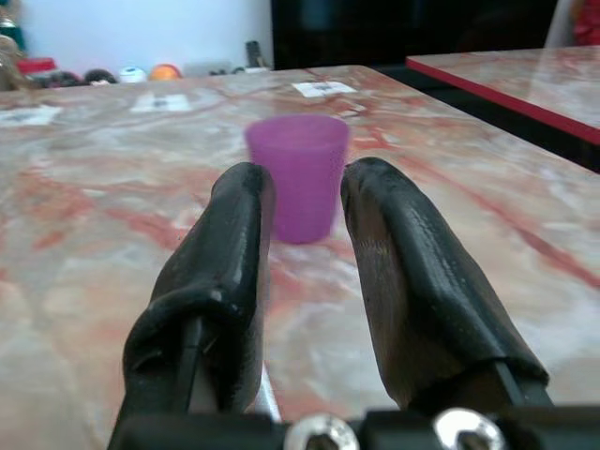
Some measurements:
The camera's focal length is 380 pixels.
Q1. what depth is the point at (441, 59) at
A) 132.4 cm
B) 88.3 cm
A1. B

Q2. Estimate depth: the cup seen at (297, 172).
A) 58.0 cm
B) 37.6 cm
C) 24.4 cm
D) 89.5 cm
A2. C

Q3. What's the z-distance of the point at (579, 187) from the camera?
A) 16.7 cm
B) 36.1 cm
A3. B

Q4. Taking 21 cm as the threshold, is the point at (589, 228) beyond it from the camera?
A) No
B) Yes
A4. B

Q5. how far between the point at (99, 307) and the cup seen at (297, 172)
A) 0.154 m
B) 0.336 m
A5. A

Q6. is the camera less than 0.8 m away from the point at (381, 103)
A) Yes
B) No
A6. A

